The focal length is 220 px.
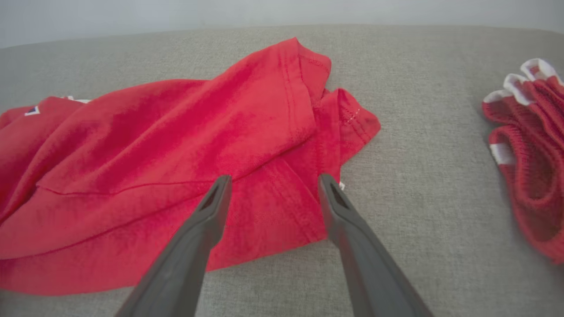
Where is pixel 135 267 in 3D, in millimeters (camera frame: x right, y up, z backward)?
(-93, -60, -133)

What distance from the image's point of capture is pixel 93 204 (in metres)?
0.133

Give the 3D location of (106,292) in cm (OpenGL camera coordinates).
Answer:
(-12.4, -8.4, -14.5)

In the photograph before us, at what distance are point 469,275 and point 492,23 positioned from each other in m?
0.474

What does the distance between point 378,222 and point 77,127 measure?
214 millimetres

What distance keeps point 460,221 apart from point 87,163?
0.256 metres

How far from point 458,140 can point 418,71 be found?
0.084m

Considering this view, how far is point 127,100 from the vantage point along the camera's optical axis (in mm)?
155

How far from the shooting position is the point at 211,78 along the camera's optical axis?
225 millimetres

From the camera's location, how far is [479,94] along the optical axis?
0.621 feet

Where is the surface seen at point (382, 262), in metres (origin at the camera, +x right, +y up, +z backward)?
(0.030, -0.027, -0.064)

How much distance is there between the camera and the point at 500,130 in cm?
15.2

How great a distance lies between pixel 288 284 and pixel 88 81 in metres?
0.318

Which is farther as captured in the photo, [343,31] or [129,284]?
[343,31]

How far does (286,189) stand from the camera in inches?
5.54

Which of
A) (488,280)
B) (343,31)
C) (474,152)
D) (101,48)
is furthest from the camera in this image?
(101,48)

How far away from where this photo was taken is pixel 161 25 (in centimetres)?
42.5

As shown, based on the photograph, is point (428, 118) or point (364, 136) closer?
point (364, 136)

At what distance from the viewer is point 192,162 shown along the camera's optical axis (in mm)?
143

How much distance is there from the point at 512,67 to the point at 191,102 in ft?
1.040

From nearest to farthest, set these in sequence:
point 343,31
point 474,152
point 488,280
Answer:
1. point 488,280
2. point 474,152
3. point 343,31

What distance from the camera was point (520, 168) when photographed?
0.137 meters

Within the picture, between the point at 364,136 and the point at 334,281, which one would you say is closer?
the point at 334,281
